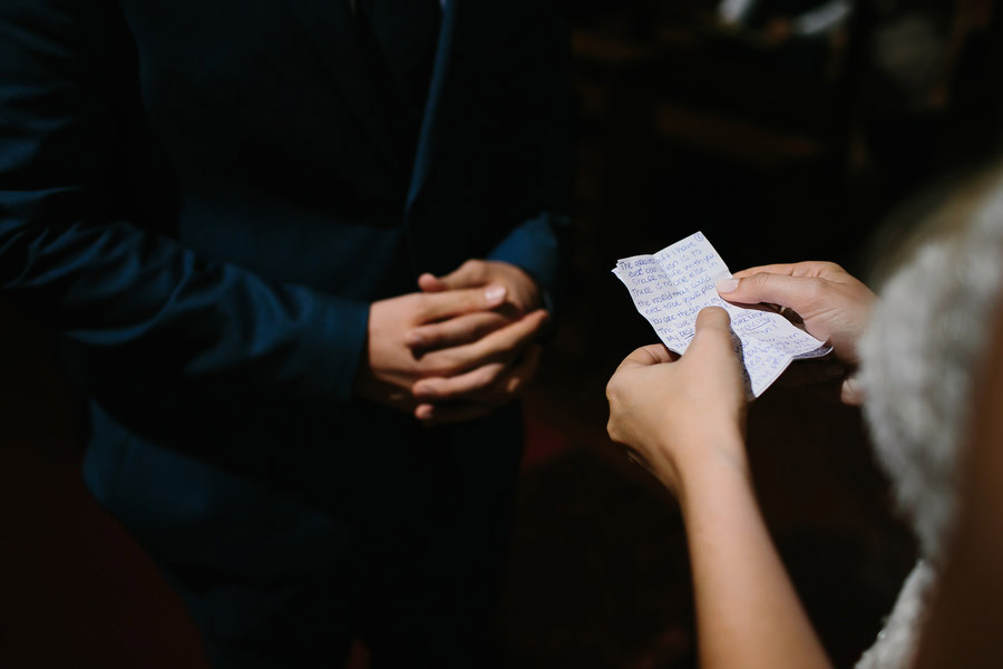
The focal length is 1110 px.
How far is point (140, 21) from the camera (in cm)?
73.1
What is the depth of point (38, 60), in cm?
70.8
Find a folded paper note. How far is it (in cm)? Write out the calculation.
Position in the image: (693, 292)
Endpoints: (624, 259), (816, 357)
Span in pixels = √((816 − 624)² + (357 − 259)²) = 216 px
Actual span ≈ 13.0 cm
Distance = focal length × actual span / span in pixels = 1110 × 13.0 / 216 = 66.8 cm
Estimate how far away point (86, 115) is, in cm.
73.7
